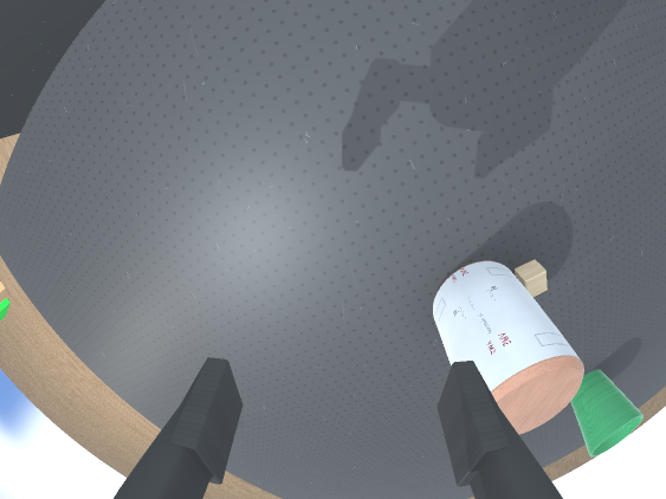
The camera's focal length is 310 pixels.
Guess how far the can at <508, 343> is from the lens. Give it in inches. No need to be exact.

about 5 in

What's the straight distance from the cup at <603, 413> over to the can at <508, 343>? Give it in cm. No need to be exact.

about 28 cm

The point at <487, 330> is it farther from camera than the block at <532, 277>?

no

